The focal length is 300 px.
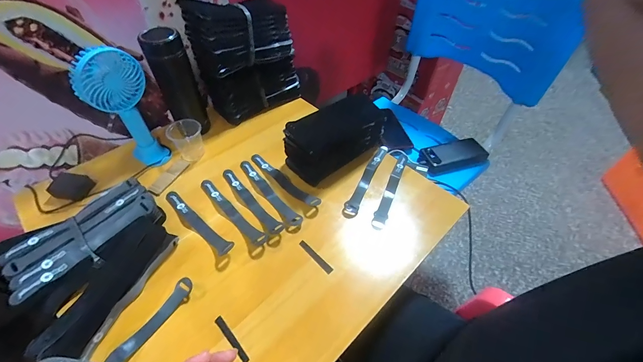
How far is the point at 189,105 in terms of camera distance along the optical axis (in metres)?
0.615

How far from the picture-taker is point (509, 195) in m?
1.489

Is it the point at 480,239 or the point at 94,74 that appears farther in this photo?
the point at 480,239

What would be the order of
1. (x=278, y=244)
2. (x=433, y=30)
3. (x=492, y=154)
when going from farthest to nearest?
(x=492, y=154), (x=433, y=30), (x=278, y=244)

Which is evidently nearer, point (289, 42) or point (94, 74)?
point (94, 74)

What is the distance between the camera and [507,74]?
0.842 m

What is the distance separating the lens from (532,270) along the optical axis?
3.923ft

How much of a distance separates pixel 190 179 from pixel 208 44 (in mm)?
268

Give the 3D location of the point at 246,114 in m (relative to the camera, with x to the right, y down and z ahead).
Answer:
(-0.177, -0.158, 0.698)

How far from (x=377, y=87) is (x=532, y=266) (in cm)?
100.4

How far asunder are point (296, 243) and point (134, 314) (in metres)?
0.246

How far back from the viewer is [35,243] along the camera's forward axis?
44.4cm

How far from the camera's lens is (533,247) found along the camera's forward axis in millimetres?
1272

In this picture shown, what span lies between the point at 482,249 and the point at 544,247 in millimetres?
356

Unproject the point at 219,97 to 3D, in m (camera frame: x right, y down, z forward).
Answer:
(-0.236, -0.193, 0.680)

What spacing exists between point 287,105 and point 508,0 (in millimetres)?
824

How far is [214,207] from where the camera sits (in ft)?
1.751

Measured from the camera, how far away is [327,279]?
1.487ft

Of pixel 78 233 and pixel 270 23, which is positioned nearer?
pixel 78 233

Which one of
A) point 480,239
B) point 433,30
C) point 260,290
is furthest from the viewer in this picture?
point 480,239

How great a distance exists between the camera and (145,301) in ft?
1.384

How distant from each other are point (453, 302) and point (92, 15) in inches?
47.51

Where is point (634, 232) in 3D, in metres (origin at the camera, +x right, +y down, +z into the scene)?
(1.738, 0.285, 1.639)
